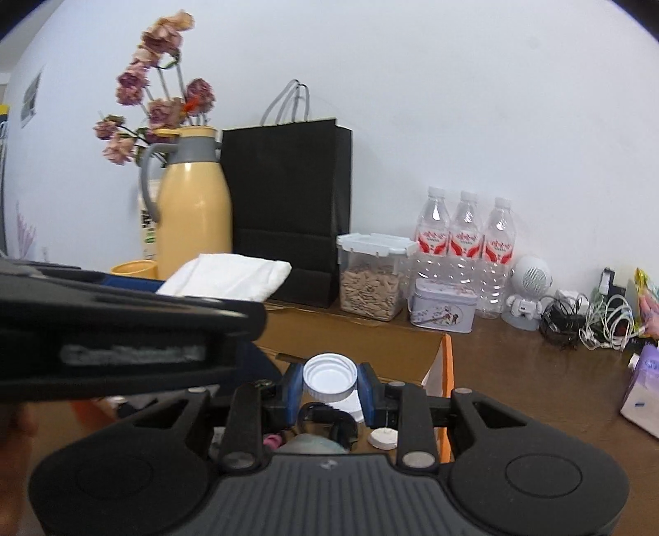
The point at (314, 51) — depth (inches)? The distance between the lens and the point at (314, 51) is 19.8 in.
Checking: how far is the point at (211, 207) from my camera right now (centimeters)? Looking through the camera, the point at (211, 207) is about 44.8 cm away.
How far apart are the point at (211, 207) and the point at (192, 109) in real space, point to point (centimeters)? From the point at (211, 207) to the point at (192, 109) it is 17.7 cm.
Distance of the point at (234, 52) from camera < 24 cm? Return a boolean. false
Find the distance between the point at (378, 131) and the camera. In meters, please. From where the picture was taken, the point at (378, 131) is about 0.531 m away.
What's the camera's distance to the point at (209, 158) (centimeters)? The point at (209, 158) sits 43.7 cm from the camera.
